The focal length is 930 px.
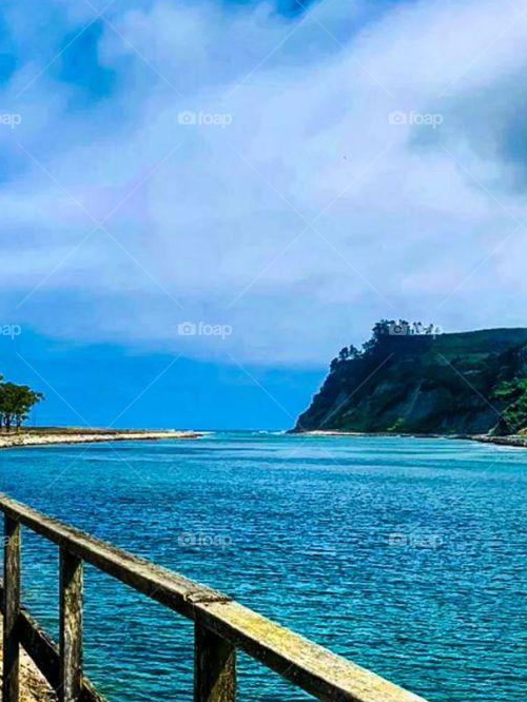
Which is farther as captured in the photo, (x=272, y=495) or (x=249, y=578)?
(x=272, y=495)

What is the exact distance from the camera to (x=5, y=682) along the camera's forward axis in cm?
587

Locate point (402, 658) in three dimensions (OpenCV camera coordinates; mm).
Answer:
(2313, 5115, 15134)

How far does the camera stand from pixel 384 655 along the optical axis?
601 inches

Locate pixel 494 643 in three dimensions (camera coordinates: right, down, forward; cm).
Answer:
(426, 541, 1695)

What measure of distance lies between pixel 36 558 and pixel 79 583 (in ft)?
77.7

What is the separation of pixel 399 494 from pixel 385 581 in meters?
38.1

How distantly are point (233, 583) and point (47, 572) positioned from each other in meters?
5.02

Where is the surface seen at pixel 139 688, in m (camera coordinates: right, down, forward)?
(-1.75, 4.84, 12.71)

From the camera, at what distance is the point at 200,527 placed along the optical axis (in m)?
37.0

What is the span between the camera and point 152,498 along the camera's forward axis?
5334 centimetres

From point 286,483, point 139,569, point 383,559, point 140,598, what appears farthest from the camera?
point 286,483

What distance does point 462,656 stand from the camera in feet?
51.7

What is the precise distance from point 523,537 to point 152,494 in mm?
26048

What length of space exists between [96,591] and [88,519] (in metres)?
17.3

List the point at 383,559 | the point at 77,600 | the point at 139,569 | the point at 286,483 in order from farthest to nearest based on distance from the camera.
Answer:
the point at 286,483, the point at 383,559, the point at 77,600, the point at 139,569

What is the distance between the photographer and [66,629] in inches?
160

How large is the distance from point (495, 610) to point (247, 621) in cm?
1937

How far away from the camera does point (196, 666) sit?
2.53 m

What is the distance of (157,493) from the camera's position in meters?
57.4

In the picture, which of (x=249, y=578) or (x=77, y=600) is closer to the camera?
(x=77, y=600)

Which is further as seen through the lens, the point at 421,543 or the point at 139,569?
the point at 421,543

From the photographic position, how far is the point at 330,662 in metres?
2.14
